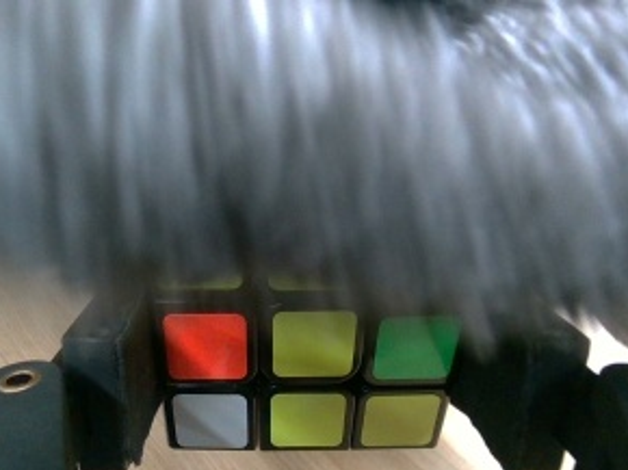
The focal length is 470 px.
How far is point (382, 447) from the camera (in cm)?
9.5
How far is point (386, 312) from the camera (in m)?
0.08
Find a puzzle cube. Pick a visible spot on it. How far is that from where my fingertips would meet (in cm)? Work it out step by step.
Where the fingertips would meet: at (300, 287), depth ≈ 11.2 cm
Puzzle cube: at (308, 375), depth ≈ 8.8 cm
Forward = object depth − fingertip depth = 8.8 − 11.2 = -2.4 cm
Right of the fingertips ≈ 0.0 cm
Down from the fingertips ≈ 1.5 cm
Distance = √(forward² + right² + down²) = √((-2.4)² + 0.0² + 1.5²) = 2.8 cm
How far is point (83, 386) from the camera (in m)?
0.07
